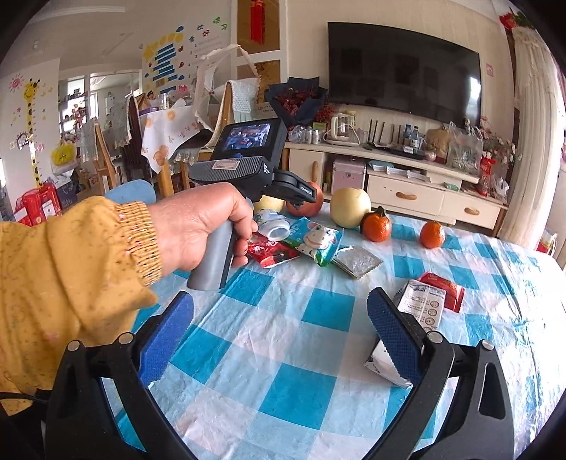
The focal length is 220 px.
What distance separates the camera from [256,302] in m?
0.255

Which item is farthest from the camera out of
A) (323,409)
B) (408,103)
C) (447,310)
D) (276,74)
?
(276,74)

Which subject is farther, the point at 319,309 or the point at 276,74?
the point at 276,74

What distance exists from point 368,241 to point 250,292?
0.226 metres

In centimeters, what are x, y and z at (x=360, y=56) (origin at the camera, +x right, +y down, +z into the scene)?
(57.8, -125.0, 109.9)

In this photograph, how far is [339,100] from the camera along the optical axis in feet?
4.411

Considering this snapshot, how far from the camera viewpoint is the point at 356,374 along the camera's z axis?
16.6 cm

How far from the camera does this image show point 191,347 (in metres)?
0.193

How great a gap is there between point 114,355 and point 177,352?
0.165 m

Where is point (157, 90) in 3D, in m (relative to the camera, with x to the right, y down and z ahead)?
(-1.477, -1.695, 1.911)

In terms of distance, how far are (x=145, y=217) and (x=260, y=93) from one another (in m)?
1.814

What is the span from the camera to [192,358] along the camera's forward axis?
18.1 centimetres

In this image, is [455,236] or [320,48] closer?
[455,236]

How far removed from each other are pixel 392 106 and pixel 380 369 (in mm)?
1646

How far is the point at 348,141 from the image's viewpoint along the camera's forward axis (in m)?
1.357

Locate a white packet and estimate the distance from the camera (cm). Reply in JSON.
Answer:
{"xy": [422, 302], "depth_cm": 19.7}

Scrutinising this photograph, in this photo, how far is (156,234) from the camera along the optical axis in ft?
0.410

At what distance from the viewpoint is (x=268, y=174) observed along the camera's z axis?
0.208 m
